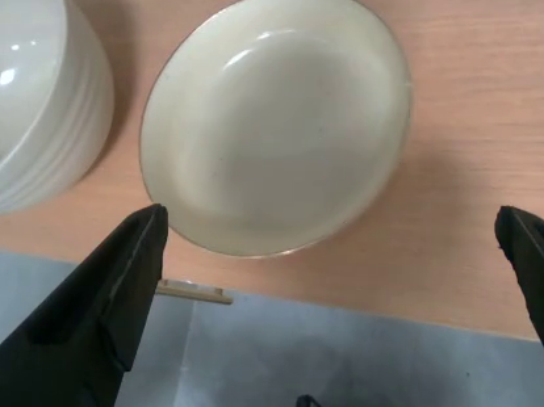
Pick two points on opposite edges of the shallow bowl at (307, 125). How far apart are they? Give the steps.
Physical span ~ 15.7 cm
Edge pixels: (141, 125), (408, 125)
Span in pixels = 408 - 141 = 267 px
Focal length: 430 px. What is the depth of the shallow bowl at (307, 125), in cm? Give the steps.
Distance = focal length * physical span / span in pixels = 430 * 15.7 / 267 = 25.3 cm
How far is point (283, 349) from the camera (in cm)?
102.7
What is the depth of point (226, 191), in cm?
26.5
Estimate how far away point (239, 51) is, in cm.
28.5
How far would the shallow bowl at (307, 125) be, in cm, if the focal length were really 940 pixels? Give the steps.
Distance = focal length * physical span / span in pixels = 940 * 15.7 / 267 = 55.3 cm
